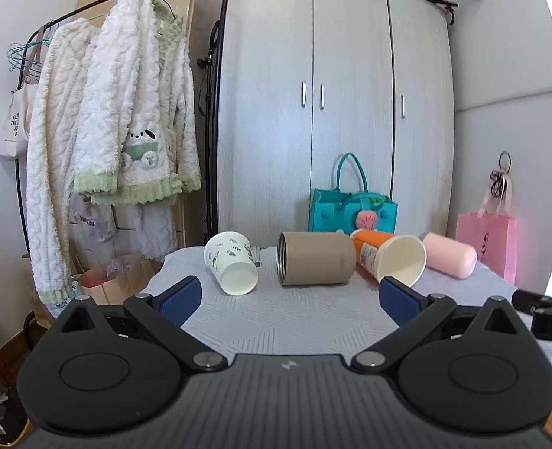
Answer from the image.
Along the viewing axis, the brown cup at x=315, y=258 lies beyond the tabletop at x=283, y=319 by 53 mm.
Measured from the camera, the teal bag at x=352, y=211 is 832 mm away.
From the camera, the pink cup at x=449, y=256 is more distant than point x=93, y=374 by 344 mm.
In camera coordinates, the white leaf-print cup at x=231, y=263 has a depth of 332 mm.
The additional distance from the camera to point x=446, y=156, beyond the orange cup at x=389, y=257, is 680 mm.
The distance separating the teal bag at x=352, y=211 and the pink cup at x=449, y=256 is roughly 453 mm.
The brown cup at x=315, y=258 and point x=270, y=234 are 689 mm apart.
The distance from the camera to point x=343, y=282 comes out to 377 mm.
